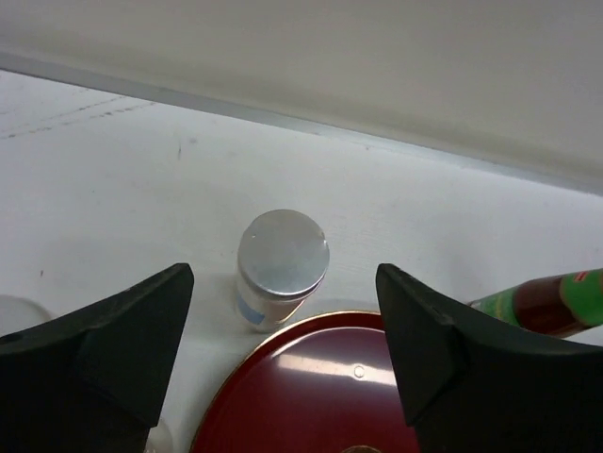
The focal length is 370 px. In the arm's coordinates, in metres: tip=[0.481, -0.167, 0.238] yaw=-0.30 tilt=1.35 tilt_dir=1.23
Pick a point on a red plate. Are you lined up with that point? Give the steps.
Red plate: at (315, 391)
Going straight down, the gripper lands at: (241, 353)
Gap right in the image ≈ 0.069 m
Gap up in the image ≈ -0.032 m
Image right, in the arm's axes = (cos(yaw), sin(yaw)) = (cos(-0.30), sin(-0.30)) = (0.955, -0.296)
Image up, in the arm's axes = (-sin(yaw), cos(yaw)) = (0.296, 0.955)
Move = gap right × image right + gap up × image up = 0.069 × (0.955, -0.296) + (-0.032) × (0.296, 0.955) = (0.056, -0.051) m
Target = tip + move = (0.481, -0.167) + (0.056, -0.051) = (0.537, -0.218) m
Distance to move = √(0.056² + (-0.051)²) = 0.076 m
Lined up (within 0.02 m)? 0.076 ≥ 0.02, so no
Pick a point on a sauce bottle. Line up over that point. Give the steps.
Sauce bottle: at (562, 306)
Going straight down, the gripper lands at: (241, 353)
Gap right in the image ≈ 0.234 m
Gap up in the image ≈ 0.023 m
Image right, in the arm's axes = (cos(yaw), sin(yaw)) = (cos(-0.30), sin(-0.30)) = (0.955, -0.296)
Image up, in the arm's axes = (-sin(yaw), cos(yaw)) = (0.296, 0.955)
Move = gap right × image right + gap up × image up = 0.234 × (0.955, -0.296) + 0.023 × (0.296, 0.955) = (0.230, -0.047) m
Target = tip + move = (0.481, -0.167) + (0.230, -0.047) = (0.711, -0.214) m
Distance to move = √(0.230² + (-0.047)²) = 0.235 m
Lined up already (within 0.02 m)? 0.235 ≥ 0.02, so no
